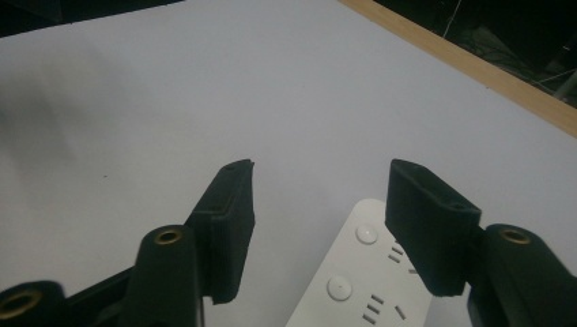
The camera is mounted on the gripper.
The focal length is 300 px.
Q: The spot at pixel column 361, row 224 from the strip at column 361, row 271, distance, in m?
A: 0.034
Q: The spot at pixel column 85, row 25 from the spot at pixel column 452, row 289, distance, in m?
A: 0.510
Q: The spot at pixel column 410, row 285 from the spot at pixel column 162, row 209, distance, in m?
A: 0.190
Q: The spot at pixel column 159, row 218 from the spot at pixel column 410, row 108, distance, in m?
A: 0.285
